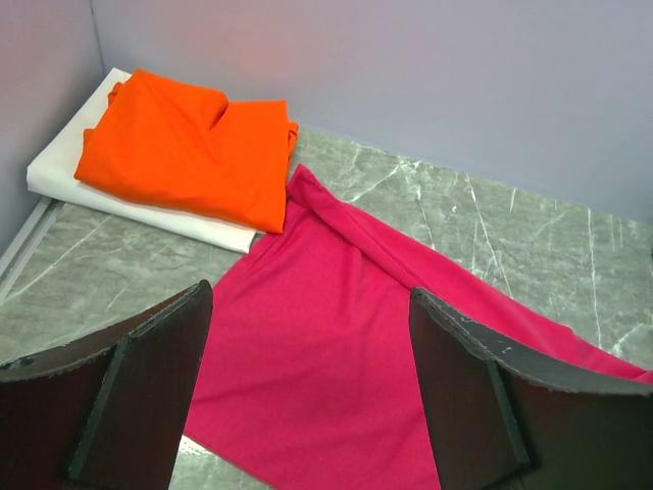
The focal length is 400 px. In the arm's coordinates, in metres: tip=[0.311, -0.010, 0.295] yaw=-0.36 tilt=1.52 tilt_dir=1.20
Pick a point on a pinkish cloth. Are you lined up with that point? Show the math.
Pinkish cloth: pixel (307, 400)
Spot straight below the gripper: (240, 438)
Gap right in the image: about 0.061 m
Gap up in the image: about 0.039 m
Image right, in the arm's axes = (cos(yaw), sin(yaw)) = (cos(-0.36), sin(-0.36)) = (0.936, -0.352)
Image up, in the arm's axes = (-sin(yaw), cos(yaw)) = (0.352, 0.936)
Move = gap right * image right + gap up * image up = 0.061 * (0.936, -0.352) + 0.039 * (0.352, 0.936) = (0.071, 0.015) m
Target = tip + move = (0.311, -0.010) + (0.071, 0.015) = (0.382, 0.005) m
Length of the move = sqrt(0.071^2 + 0.015^2) = 0.073 m
Lined up (within 0.02 m)? 0.073 >= 0.02, so no
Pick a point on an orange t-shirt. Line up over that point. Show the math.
Orange t-shirt: pixel (170, 145)
Spot straight below the gripper: (240, 438)
Gap right in the image: about -0.130 m
Gap up in the image: about 0.300 m
Image right, in the arm's axes = (cos(yaw), sin(yaw)) = (cos(-0.36), sin(-0.36)) = (0.936, -0.352)
Image up, in the arm's axes = (-sin(yaw), cos(yaw)) = (0.352, 0.936)
Move = gap right * image right + gap up * image up = -0.130 * (0.936, -0.352) + 0.300 * (0.352, 0.936) = (-0.016, 0.327) m
Target = tip + move = (0.311, -0.010) + (-0.016, 0.327) = (0.295, 0.317) m
Length of the move = sqrt((-0.016)^2 + 0.327^2) = 0.327 m
Lined up before the move (within 0.02 m)? 0.327 >= 0.02, so no
